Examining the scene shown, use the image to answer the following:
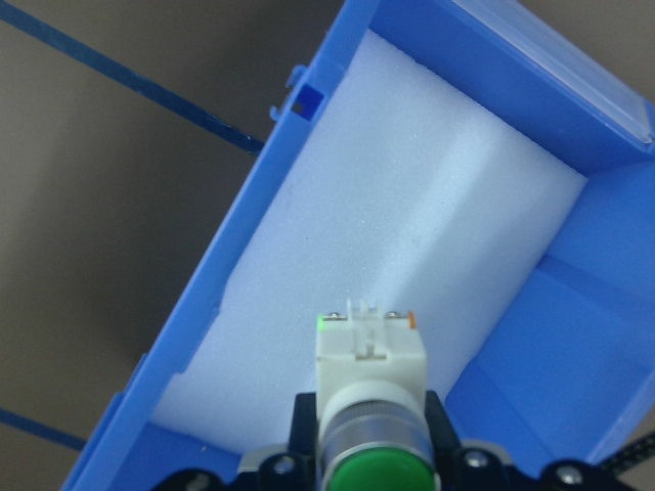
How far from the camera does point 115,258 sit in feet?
1.011

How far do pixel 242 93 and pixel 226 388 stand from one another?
0.195m

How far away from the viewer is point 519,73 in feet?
0.835

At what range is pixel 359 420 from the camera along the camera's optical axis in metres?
0.125

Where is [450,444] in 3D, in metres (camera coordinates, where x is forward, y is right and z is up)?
(0.124, 0.031, -0.053)

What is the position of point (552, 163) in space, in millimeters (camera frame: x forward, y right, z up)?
(320, 149, 55)

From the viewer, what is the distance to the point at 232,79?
29.1 cm

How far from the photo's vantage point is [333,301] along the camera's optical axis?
1.047ft

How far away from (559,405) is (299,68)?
0.245 meters

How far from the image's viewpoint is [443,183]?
0.311 meters

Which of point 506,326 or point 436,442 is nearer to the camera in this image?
point 436,442

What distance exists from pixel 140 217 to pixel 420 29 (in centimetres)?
20.4

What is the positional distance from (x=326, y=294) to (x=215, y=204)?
3.71 inches

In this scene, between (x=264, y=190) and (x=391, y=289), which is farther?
(x=391, y=289)

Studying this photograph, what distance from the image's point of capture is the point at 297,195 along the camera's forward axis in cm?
30.1

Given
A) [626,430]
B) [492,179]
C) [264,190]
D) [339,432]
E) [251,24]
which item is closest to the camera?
[339,432]

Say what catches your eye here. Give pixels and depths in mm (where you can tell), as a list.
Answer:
- button (370, 359): 140 mm
- blue bin (229, 240)

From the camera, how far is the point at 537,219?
329 mm
